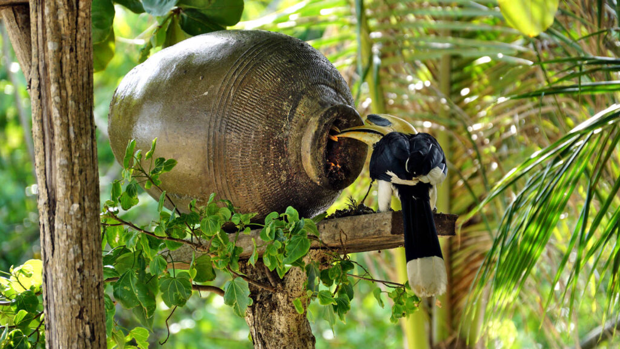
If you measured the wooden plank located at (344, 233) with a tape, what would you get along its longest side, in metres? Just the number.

0.89

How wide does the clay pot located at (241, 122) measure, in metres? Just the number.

0.53

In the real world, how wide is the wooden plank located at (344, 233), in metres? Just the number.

0.10

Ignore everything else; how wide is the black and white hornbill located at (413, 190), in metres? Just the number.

0.21

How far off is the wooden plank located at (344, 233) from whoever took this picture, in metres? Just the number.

2.78

